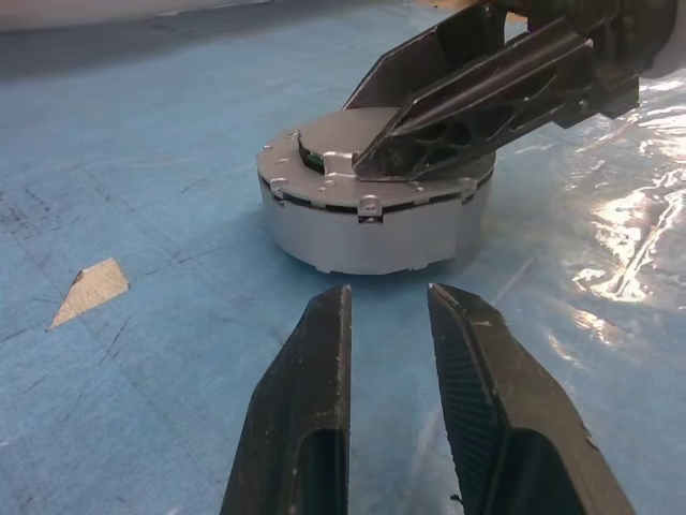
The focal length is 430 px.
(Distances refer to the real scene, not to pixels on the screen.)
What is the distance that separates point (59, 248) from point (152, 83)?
22.1cm

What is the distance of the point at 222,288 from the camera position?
16.0 cm

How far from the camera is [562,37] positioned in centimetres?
11.8

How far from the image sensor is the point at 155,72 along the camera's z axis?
14.44 inches

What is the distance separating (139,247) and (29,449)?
0.286ft

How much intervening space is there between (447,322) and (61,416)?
0.113 meters

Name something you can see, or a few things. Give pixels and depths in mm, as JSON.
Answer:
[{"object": "motor housing", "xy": [370, 230], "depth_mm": 138}]

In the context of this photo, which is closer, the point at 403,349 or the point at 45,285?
the point at 403,349

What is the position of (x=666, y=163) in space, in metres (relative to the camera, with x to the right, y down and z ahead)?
(0.187, -0.058, 0.243)

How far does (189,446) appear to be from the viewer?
0.114 metres

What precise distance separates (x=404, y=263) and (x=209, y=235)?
90mm

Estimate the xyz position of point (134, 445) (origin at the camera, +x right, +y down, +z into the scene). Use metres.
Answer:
(-0.058, 0.050, 0.114)

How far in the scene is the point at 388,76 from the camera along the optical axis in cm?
17.5

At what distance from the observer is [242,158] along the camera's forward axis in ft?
0.790

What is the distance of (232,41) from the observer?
1.489ft

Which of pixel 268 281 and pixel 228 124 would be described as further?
pixel 228 124

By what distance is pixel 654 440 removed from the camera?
0.118 meters

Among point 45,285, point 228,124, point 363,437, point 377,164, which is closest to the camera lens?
point 363,437
